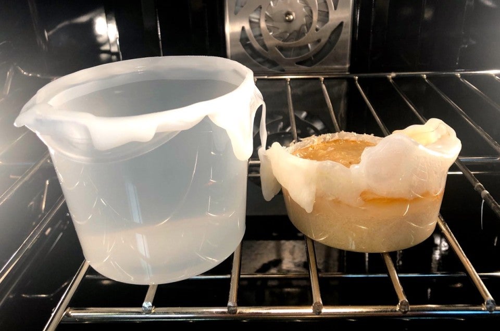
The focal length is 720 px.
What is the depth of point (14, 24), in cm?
66.6
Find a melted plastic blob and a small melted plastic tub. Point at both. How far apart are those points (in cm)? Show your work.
Melted plastic blob: pixel (373, 173), depth ≈ 52.8 cm
Small melted plastic tub: pixel (364, 186), depth ≈ 53.5 cm
Offset across the image ≈ 1.1 cm
Depth offset = 53.5 - 52.8 = 0.7 cm
Straight-line distance = √(offset across the image² + depth offset²) = √(1.1² + 0.7²) = 1.3 cm
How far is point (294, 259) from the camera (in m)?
0.62
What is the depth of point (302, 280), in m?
0.60
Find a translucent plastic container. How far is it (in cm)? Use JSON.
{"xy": [152, 160], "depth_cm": 49.7}
